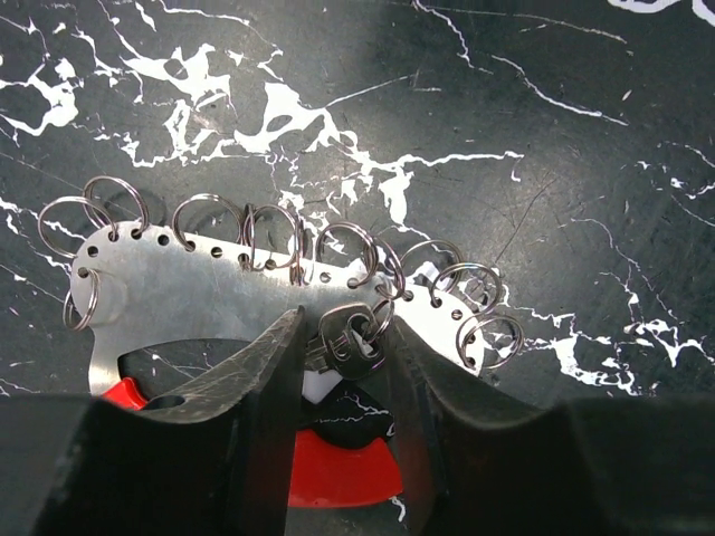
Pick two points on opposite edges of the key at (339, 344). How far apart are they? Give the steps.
Physical size ≈ 2.6 cm
Edge pixels: (332, 309), (348, 380)
Apparent size = sqrt((348 - 332)^2 + (380 - 309)^2) = 73 px
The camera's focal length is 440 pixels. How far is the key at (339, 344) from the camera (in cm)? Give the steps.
Depth = focal length * physical size / apparent size = 440 * 2.6 / 73 = 15.7 cm
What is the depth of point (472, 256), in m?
0.16
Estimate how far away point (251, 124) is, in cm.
15.8
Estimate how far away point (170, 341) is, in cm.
16.0
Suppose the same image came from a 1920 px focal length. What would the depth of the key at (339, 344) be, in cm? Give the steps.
Depth = focal length * physical size / apparent size = 1920 * 2.6 / 73 = 68.4 cm
